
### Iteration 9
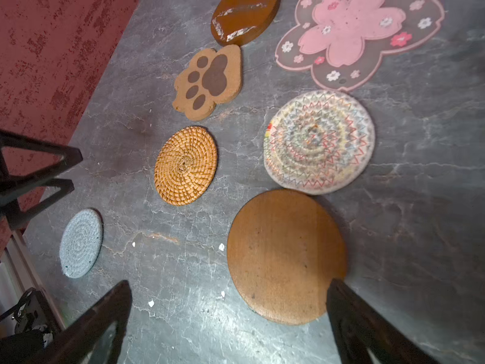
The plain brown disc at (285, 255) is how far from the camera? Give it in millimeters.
Approx. 193mm
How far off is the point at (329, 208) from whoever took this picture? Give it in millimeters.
Approx. 199mm

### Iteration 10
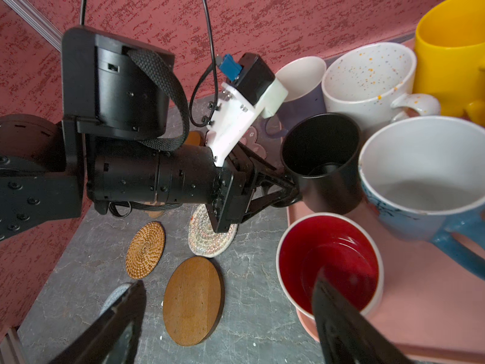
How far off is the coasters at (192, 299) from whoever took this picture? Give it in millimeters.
Approx. 303mm
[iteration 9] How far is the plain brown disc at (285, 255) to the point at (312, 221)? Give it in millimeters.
Approx. 38mm
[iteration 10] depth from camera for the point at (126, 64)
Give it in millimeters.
Approx. 121mm
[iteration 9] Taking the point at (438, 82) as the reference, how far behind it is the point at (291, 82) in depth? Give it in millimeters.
Approx. 59mm
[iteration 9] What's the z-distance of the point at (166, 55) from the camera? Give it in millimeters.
Approx. 369mm
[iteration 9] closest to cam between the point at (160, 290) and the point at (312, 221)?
The point at (312, 221)
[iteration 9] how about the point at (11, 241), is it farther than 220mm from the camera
Yes
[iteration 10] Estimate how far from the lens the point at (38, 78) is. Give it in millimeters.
Approx. 552mm
